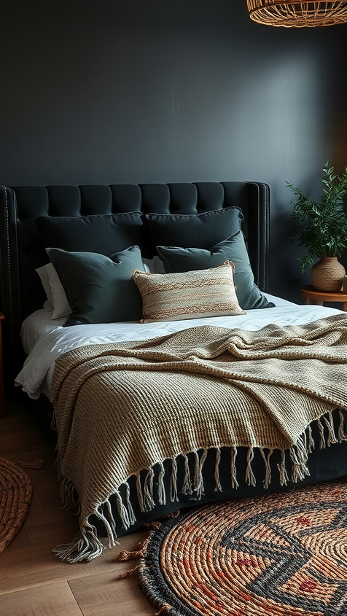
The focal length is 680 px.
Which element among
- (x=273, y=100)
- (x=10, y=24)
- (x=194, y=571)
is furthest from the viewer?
(x=273, y=100)

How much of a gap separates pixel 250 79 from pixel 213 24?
0.44 m

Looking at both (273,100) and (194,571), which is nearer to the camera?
(194,571)

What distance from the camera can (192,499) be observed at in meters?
2.62

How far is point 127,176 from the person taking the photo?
4.47 m

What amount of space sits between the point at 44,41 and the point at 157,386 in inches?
101

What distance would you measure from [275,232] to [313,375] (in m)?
2.32

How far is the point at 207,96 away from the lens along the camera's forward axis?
4623 millimetres

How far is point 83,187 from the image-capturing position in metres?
4.25

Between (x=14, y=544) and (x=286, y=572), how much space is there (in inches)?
39.6

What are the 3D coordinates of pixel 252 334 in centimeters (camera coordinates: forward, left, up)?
(333, -38, -13)

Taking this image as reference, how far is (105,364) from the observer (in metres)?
2.88

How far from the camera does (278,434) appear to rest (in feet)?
8.54

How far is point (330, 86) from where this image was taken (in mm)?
4961

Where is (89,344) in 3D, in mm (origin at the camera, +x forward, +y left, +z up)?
(3280, 404, -175)

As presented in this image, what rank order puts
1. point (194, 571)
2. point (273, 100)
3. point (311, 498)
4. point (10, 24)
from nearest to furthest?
point (194, 571), point (311, 498), point (10, 24), point (273, 100)

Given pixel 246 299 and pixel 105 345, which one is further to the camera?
pixel 246 299

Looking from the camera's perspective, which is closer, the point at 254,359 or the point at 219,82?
the point at 254,359

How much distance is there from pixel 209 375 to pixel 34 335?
1335 mm

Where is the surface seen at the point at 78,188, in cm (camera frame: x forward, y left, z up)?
(424, 59, 75)

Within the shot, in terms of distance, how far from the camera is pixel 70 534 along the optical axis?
8.72 feet

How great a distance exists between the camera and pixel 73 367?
3.00 meters

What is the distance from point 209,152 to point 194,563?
3013 mm
